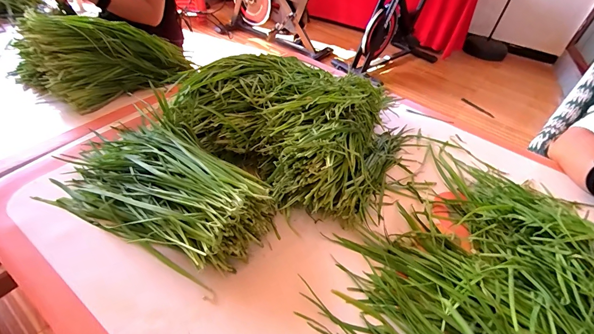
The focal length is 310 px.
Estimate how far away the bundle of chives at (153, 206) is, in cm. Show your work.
Opposite edges: (65, 160), (247, 256)
Physical span ≈ 30.1 cm
Apparent span = √((247 − 65)² + (256 − 160)²) = 206 px
Distance from the camera = focal length × physical span / apparent span = 310 × 30.1 / 206 = 45.3 cm
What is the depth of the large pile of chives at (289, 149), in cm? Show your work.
Opposite edges: (173, 98), (401, 165)
Physical span ≈ 44.6 cm
Apparent span = √((401 − 173)² + (165 − 98)²) = 238 px
Distance from the camera = focal length × physical span / apparent span = 310 × 44.6 / 238 = 58.1 cm
